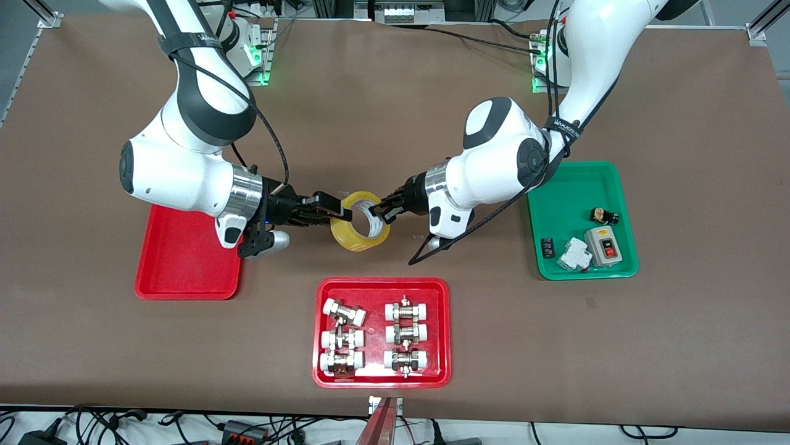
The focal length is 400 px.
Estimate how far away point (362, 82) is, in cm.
125.8
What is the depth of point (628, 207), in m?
1.11
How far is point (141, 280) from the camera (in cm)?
104.8
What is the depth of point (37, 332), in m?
1.03
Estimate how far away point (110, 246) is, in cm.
110.0
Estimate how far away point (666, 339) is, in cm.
101.8
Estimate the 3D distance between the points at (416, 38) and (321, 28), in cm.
31.7
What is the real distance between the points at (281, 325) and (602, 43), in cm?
90.6
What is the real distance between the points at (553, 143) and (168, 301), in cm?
98.0
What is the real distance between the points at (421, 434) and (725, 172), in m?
1.12
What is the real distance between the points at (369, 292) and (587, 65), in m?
0.71
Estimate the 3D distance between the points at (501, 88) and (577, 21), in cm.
67.6
